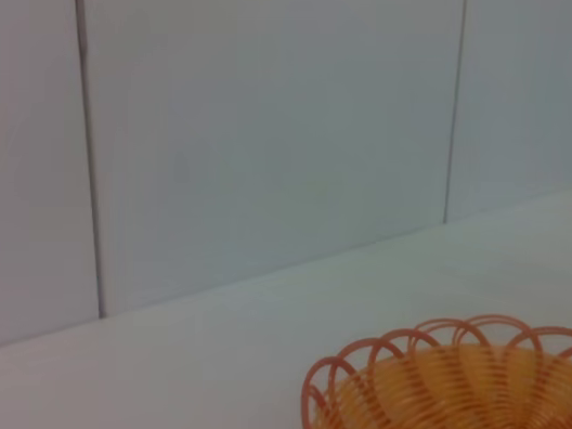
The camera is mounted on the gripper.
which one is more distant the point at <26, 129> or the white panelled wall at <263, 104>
Farther: the white panelled wall at <263, 104>

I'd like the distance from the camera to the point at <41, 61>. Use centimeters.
Somewhere near 39.9 centimeters.

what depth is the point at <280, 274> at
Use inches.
Depth: 21.9 inches.

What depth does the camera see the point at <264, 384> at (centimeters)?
Close to 38.6 centimeters.

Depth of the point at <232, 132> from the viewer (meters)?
I'd estimate 0.498 meters.

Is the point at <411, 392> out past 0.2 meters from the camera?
Yes.

